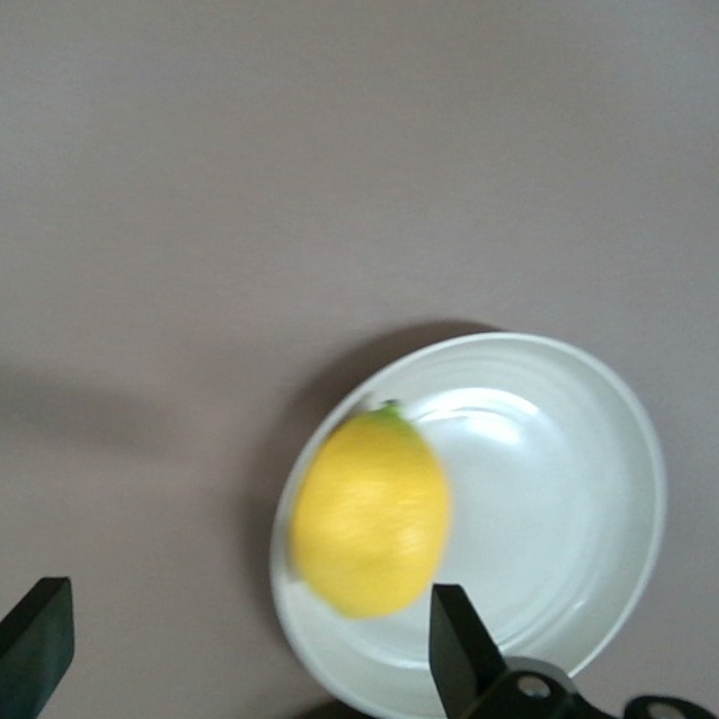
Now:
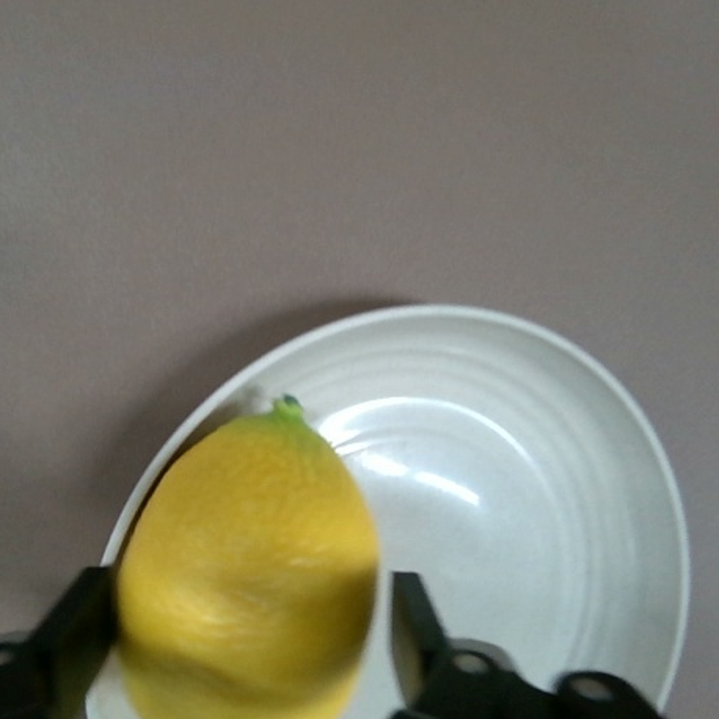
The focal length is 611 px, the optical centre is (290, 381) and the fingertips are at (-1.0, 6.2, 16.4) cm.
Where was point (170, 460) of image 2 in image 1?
[323, 441]
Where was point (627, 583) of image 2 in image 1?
[620, 503]
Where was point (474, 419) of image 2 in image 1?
[512, 399]
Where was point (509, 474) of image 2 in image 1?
[536, 433]
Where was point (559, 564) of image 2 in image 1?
[571, 492]
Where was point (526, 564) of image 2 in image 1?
[548, 493]
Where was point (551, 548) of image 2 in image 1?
[566, 482]
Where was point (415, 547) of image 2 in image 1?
[472, 484]
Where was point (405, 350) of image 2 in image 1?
[463, 359]
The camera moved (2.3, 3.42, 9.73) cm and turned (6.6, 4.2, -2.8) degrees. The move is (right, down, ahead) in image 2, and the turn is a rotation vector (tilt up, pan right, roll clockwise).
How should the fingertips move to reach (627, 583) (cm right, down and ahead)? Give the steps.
Match in image 1: (620, 503)
Lens distortion: small
Without the rotation = (620, 503) rotated by (-6.6, -4.2, 2.8) degrees = (565, 587)
Disparity in x = 565 - 627 = -62 px
Pixels from centre = 565 - 290 = 275 px
Depth = (focal length * move right - pixels from centre * move ahead) / disparity = (611 * 2.3 - 275 * 9.73) / (-62) = (1405.3 - 2675.75) / (-62) = -1270.45 / (-62) = 20.5 cm
Right of the camera = (x - centre x) * depth / focal length = (627 - 290) * 20.5 / 611 = 11.3 cm
Down from the camera = (y - centre y) * depth / focal length = (583 - 381) * 20.5 / 611 = 6.8 cm
From the fingertips = (right, down, depth) - fingertips = (11.3, 6.8, 20.5) - (-1.0, 6.2, 16.4) = (12.3, 0.6, 4.1) cm
Between the fingers? no
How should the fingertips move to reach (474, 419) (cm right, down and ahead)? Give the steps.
Match in image 1: (512, 399)
Lens distortion: small
Without the rotation = (512, 399) rotated by (-6.6, -4.2, 2.8) degrees = (462, 478)
Disparity in y = 478 - 419 = 59 px
Pixels from centre = 478 - 381 = 97 px
Depth = (focal length * move down - pixels from centre * move ahead) / disparity = (611 * 3.42 - 97 * 9.73) / 59 = (2089.62 - 943.81) / 59 = 1145.81 / 59 = 19.4 cm
Right of the camera = (x - centre x) * depth / focal length = (474 - 290) * 19.4 / 611 = 5.8 cm
Down from the camera = (y - centre y) * depth / focal length = (419 - 381) * 19.4 / 611 = 1.2 cm
From the fingertips = (right, down, depth) - fingertips = (5.8, 1.2, 19.4) - (-1.0, 6.2, 16.4) = (6.8, -5.0, 3.0) cm
Between the fingers? no
